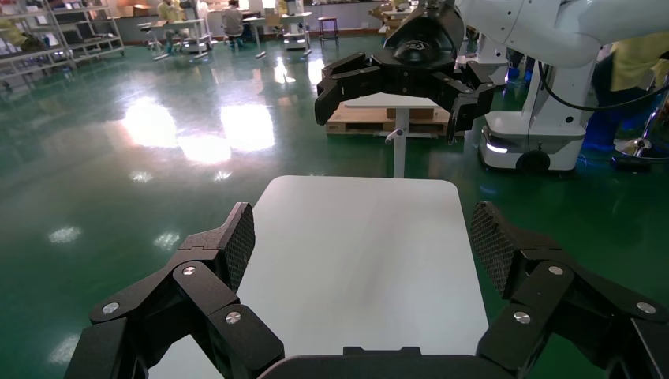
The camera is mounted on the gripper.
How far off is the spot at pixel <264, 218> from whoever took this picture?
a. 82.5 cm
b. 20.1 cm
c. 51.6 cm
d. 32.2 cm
a. 82.5 cm
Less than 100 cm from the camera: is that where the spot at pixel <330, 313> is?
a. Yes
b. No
a. Yes
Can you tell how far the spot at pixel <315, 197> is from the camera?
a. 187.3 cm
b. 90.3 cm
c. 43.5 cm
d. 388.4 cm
b. 90.3 cm
